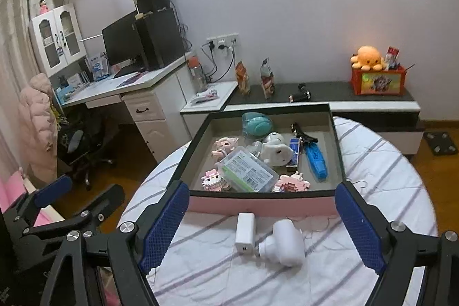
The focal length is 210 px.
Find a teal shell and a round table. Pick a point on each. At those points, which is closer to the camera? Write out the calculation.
Teal shell: pixel (257, 124), depth ≈ 45.2 cm
Round table: pixel (396, 174), depth ≈ 31.6 cm
Comparison: 31.6 < 45.2
Answer: round table
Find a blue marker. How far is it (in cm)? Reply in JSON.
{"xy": [317, 162], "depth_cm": 35.9}
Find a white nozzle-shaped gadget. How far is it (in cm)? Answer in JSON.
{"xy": [284, 243], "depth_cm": 22.7}
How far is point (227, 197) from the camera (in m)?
0.295
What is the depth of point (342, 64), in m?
1.298
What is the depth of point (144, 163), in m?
1.653
